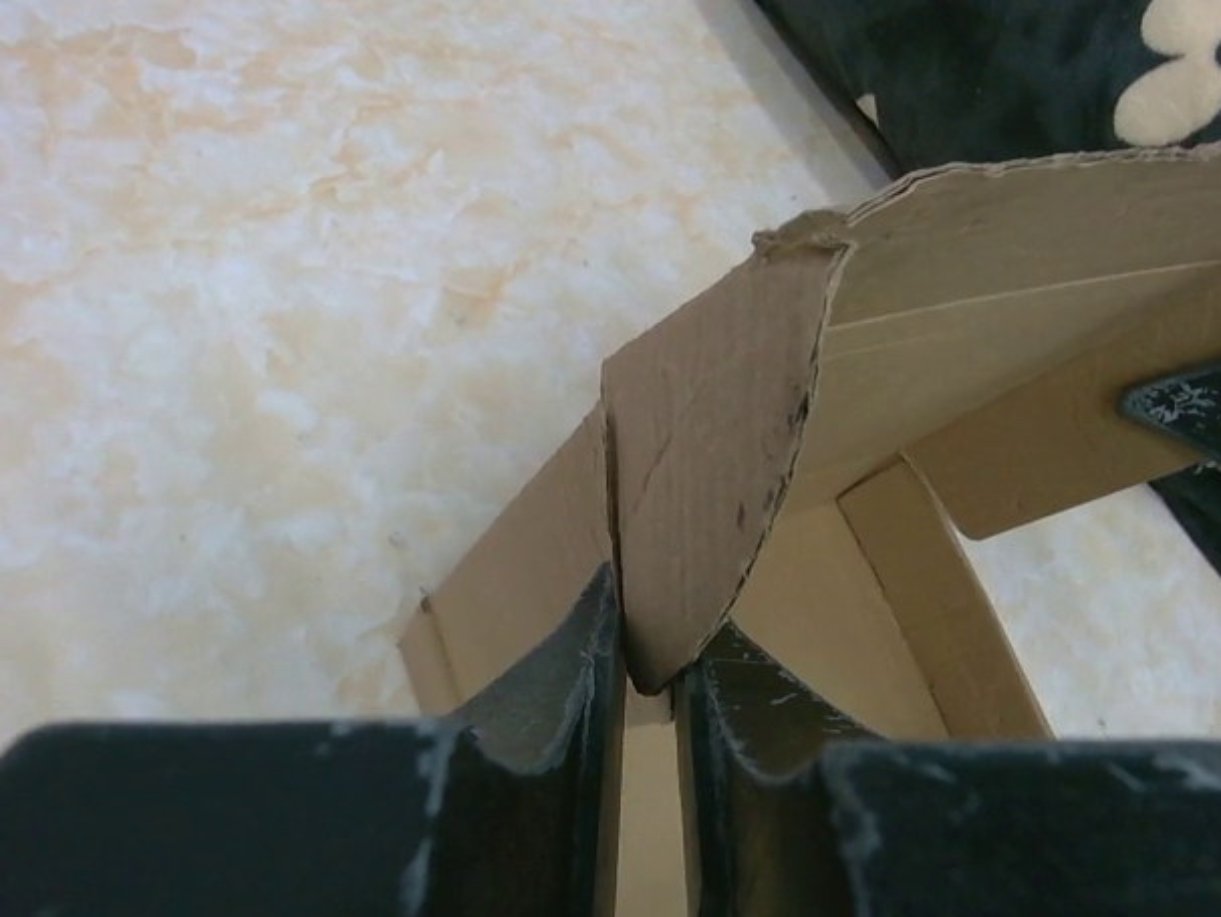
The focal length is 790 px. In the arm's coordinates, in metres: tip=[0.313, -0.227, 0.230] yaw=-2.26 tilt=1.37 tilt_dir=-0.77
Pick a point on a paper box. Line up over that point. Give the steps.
Paper box: at (915, 361)
Going straight down, the gripper lands at: (469, 751)
Error right in the image ~ 0.085 m
Error up in the image ~ 0.086 m
Image right, in the arm's axes = (cos(yaw), sin(yaw)) = (cos(-2.26), sin(-2.26)) = (-0.636, -0.772)
Image up, in the arm's axes = (-sin(yaw), cos(yaw)) = (0.772, -0.636)
Move = error right * image right + error up * image up = 0.085 * (-0.636, -0.772) + 0.086 * (0.772, -0.636) = (0.012, -0.120) m
Goal = tip + move = (0.313, -0.227) + (0.012, -0.120) = (0.325, -0.347) m
Length of the move = sqrt(0.012**2 + (-0.120)**2) = 0.121 m
Already lined up (within 0.02 m)? 0.121 >= 0.02, so no
